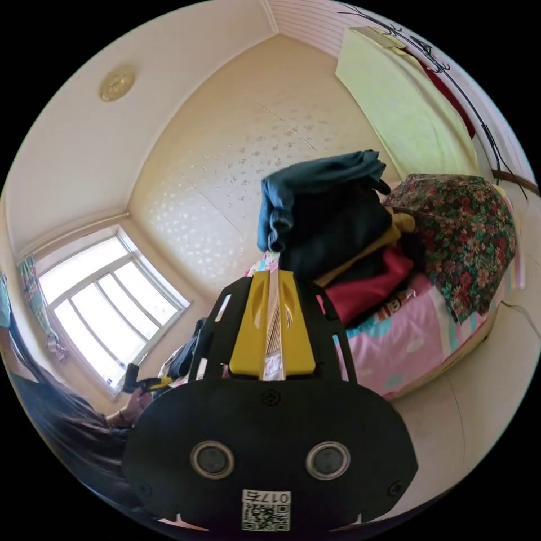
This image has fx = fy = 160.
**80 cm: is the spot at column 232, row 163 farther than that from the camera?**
yes

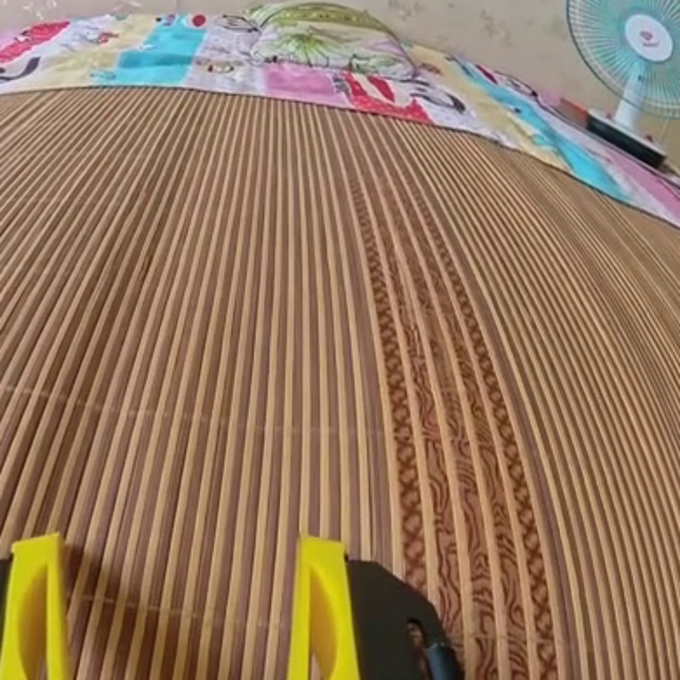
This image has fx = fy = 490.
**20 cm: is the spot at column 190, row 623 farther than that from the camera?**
no

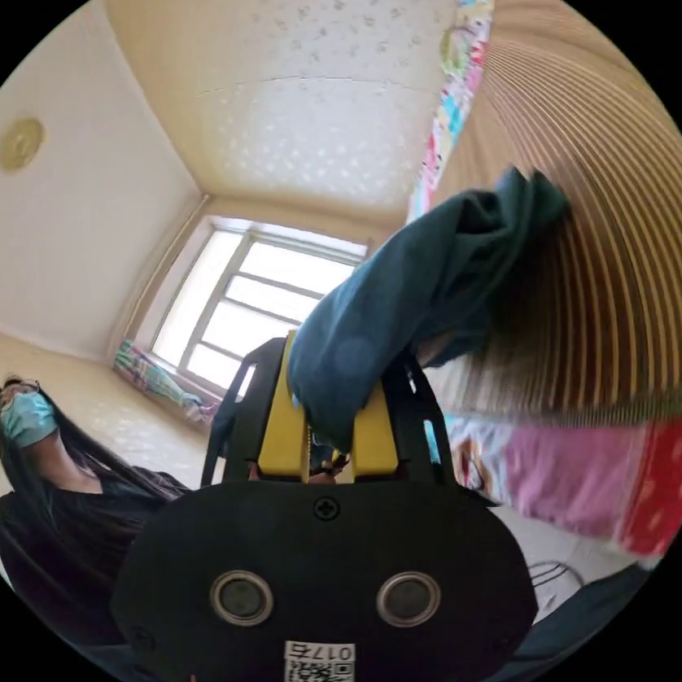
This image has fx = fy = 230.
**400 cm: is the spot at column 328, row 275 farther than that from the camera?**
no

